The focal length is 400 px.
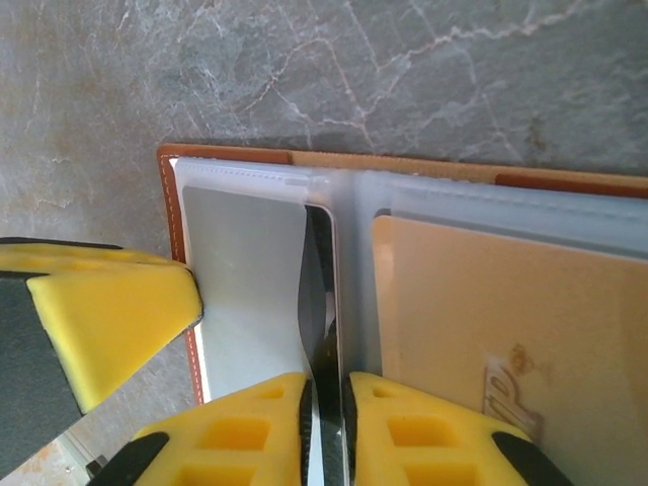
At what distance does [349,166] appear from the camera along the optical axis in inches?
3.08

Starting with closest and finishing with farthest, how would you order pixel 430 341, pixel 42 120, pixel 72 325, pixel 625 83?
pixel 625 83
pixel 430 341
pixel 72 325
pixel 42 120

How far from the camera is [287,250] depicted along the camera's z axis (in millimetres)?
89

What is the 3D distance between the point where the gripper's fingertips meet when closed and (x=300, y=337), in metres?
0.01

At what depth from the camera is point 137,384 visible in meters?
0.23

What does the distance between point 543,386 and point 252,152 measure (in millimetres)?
76

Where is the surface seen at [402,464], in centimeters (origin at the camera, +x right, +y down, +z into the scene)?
(1.1, 3.2, 5.6)

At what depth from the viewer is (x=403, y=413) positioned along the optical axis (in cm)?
7.0

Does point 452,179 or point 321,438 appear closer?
point 452,179

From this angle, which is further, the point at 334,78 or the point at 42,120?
the point at 42,120

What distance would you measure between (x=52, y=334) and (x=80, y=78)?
10.1 cm

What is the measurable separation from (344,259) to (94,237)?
16.1 cm

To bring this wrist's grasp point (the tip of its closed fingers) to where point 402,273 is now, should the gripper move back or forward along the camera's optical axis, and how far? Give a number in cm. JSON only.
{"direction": "back", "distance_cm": 2.1}

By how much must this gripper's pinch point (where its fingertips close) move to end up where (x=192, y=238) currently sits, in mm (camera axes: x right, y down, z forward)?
(-40, -36, 22)

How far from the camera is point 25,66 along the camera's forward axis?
17.4cm

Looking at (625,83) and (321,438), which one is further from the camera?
(321,438)

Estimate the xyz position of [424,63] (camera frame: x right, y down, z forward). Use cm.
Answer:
(1.6, -2.9, 6.4)

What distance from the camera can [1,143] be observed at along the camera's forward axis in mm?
242

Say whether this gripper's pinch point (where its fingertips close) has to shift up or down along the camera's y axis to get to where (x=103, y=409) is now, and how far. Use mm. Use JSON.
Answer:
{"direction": "down", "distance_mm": 100}

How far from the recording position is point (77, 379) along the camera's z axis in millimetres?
94

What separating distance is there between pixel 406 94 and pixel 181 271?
8.3 cm

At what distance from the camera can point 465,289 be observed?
65mm

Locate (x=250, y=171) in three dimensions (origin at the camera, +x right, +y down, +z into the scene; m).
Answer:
(-0.018, -0.016, 0.092)

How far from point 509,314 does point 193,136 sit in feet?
0.30

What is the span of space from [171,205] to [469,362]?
3.93 inches

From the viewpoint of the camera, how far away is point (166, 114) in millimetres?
116

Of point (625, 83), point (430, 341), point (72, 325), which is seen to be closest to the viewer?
point (625, 83)
